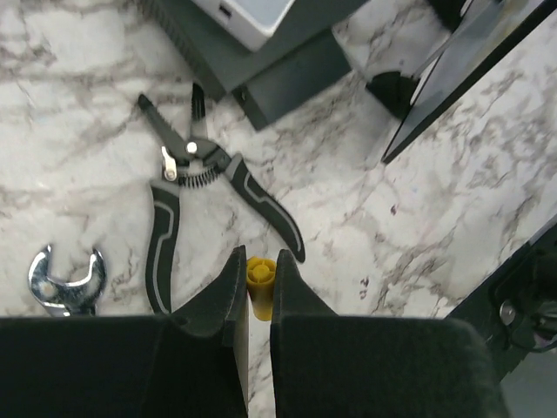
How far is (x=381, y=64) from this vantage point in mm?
342

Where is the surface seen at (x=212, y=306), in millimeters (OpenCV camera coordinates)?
(-17, 23, 86)

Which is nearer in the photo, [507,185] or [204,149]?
[204,149]

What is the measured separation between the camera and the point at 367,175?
33.0 cm

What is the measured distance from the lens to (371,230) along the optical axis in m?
0.33

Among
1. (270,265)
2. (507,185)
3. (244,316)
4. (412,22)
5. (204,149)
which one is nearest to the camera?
(244,316)

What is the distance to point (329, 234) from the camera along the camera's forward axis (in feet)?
1.01

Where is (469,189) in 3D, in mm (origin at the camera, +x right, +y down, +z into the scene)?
(222, -28, 400)

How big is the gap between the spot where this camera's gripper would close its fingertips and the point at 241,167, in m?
0.12

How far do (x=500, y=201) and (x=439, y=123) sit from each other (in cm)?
14.2

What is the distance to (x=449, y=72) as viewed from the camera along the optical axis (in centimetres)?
24.7

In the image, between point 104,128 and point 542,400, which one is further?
point 542,400

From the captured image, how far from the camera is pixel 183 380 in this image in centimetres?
4.5

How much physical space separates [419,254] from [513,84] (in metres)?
0.28

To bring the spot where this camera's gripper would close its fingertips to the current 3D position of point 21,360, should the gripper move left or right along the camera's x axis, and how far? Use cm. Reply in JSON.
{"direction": "left", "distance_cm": 1.8}

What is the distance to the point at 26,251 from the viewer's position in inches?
8.13

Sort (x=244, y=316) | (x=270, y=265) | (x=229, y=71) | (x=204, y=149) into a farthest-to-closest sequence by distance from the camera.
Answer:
(x=204, y=149)
(x=229, y=71)
(x=270, y=265)
(x=244, y=316)

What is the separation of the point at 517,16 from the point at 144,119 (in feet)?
0.74

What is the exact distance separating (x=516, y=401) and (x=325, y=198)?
377 mm

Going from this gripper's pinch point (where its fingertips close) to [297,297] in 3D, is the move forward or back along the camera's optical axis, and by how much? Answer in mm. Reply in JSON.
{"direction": "back", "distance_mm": 57}

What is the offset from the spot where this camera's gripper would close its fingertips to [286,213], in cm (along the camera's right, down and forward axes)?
(1.1, -1.8, 12.9)

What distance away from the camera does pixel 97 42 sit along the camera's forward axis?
227 mm

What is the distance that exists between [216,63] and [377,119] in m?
0.18

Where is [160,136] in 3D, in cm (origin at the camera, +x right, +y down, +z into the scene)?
(-8.4, -5.4, 23.7)

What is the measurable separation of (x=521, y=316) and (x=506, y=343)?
0.04m

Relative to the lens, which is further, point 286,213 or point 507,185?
point 507,185

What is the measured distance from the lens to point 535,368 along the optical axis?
0.45 meters
